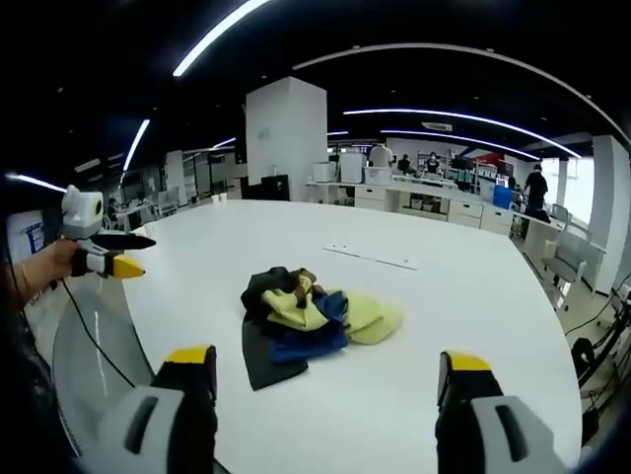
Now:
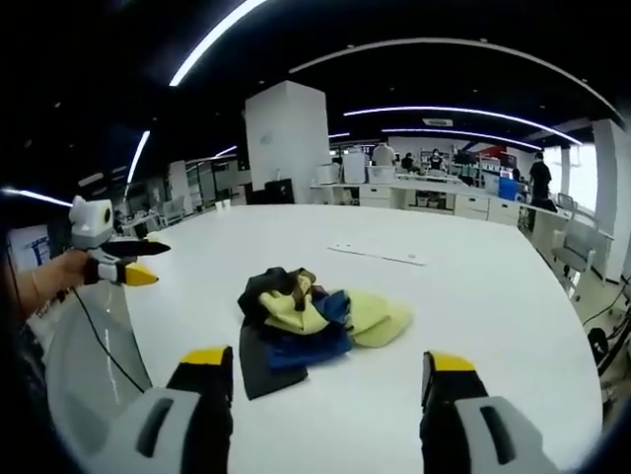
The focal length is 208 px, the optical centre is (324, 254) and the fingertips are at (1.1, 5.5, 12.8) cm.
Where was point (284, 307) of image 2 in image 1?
[287, 305]
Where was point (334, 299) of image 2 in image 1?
[333, 299]
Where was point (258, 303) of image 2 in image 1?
[262, 300]
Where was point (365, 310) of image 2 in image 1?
[360, 310]
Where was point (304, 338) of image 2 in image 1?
[305, 334]
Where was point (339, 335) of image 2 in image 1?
[337, 332]
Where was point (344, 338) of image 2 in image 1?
[341, 335]
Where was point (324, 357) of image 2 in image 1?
[322, 352]
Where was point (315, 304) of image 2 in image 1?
[315, 303]
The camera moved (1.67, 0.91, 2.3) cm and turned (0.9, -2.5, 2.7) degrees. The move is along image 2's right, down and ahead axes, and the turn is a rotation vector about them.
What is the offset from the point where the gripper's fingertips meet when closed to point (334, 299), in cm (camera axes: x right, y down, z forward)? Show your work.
In image 1: (333, 299)
Lens distortion: small
With the camera's turn undone = (333, 299) rotated by (-0.9, 2.5, -2.7) degrees = (344, 302)
Shift in x = 344 - 334 = 10 px
Pixels from centre = 344 - 324 = 20 px
Depth = (focal length · move right - pixels from centre · move ahead) / shift = (208 · 1.67 - 20 · 2.3) / 10 = (347.36 - 46) / 10 = 301.36 / 10 = 30.1 cm
Right of the camera = (x - centre x) · depth / focal length = (334 - 324) · 30.1 / 208 = 1.4 cm
Down from the camera = (y - centre y) · depth / focal length = (299 - 254) · 30.1 / 208 = 6.5 cm
From the fingertips = (right, down, depth) - fingertips = (1.4, 6.5, 30.1) - (1.1, 5.5, 12.8) = (0.3, 1.0, 17.3) cm
Between the fingers? no
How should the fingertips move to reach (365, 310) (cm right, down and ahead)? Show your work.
In image 1: (360, 310)
Lens distortion: small
With the camera's turn undone = (360, 310) rotated by (-0.9, 2.5, -2.7) degrees = (372, 312)
Shift in x = 372 - 365 = 7 px, too small to triangulate
Estimated depth ≈ 28.8 cm
Right of the camera ≈ 5.9 cm
Down from the camera ≈ 8.1 cm
From the fingertips = (right, down, depth) - fingertips = (5.9, 8.1, 28.8) - (1.1, 5.5, 12.8) = (4.8, 2.6, 16.0) cm
Between the fingers? no
